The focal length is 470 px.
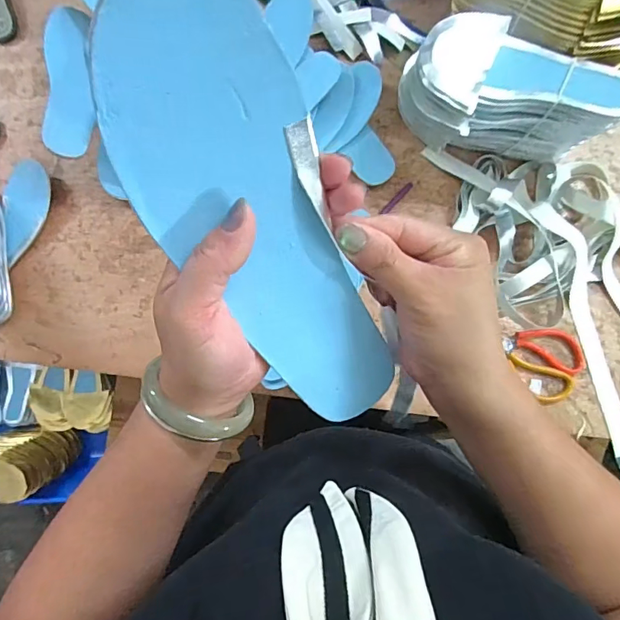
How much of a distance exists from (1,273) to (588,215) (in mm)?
892

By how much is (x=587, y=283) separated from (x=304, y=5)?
23.65 inches

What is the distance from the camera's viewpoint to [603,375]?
69.9 cm

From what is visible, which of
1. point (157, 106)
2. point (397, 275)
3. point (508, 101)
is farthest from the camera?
point (508, 101)

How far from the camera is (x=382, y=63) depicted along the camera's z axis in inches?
31.92

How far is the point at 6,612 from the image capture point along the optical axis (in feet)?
0.892

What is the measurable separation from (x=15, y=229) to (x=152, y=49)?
0.697 metres

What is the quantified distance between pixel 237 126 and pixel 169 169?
0.117 ft

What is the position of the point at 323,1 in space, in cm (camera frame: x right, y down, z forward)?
(2.0, -49.3, 81.1)

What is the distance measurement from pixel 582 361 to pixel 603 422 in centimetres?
9.2

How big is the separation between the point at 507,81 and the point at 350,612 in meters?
0.643

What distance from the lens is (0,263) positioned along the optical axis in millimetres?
715

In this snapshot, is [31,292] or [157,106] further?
[31,292]

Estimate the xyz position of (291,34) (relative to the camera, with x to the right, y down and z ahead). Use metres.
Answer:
(-0.030, -0.420, 0.768)

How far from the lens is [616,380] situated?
696 millimetres

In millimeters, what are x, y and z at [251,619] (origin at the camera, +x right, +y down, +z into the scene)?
(-23, 120, 171)

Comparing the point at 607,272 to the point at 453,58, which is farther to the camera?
the point at 607,272

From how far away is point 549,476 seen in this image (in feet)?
0.918

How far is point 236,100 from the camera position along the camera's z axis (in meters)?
0.210

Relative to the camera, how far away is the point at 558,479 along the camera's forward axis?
0.282 metres

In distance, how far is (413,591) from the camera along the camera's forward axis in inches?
6.74

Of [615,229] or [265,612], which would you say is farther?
[615,229]

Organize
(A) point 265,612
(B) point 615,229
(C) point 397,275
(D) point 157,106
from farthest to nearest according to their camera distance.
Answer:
(B) point 615,229 > (C) point 397,275 > (D) point 157,106 > (A) point 265,612
